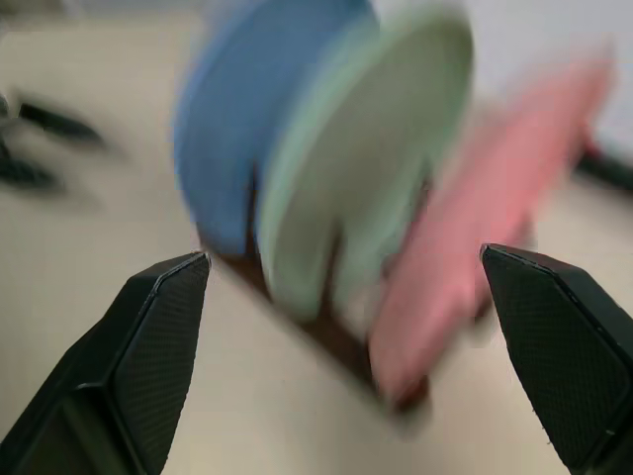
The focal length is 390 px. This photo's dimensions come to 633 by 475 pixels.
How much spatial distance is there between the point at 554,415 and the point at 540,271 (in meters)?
0.03

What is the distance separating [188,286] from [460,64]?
0.723ft

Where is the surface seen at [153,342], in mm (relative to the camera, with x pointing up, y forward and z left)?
(-19, 68, 27)

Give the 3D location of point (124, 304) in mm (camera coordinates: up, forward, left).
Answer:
(-12, 68, 33)

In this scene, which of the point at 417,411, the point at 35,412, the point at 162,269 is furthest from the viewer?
the point at 417,411

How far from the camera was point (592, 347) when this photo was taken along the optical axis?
0.206 feet

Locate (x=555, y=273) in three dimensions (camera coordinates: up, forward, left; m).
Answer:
(-0.007, 0.074, -0.047)

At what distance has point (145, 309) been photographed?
6.7 cm

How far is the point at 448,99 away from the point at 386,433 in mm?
210

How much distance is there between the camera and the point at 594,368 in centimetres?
6.3

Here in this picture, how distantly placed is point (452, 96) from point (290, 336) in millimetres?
194

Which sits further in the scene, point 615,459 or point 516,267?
point 516,267

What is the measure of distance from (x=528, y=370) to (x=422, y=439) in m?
0.17

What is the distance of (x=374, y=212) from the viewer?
275 millimetres

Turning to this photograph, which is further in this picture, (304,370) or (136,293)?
(304,370)

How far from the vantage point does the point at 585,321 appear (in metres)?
0.07

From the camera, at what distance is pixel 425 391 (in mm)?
231

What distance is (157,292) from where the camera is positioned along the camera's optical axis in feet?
0.23

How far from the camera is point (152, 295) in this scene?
7.0 centimetres

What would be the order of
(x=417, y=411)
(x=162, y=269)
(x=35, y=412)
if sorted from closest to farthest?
(x=35, y=412) → (x=162, y=269) → (x=417, y=411)

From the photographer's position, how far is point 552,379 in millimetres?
74

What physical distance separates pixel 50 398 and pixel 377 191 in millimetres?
230
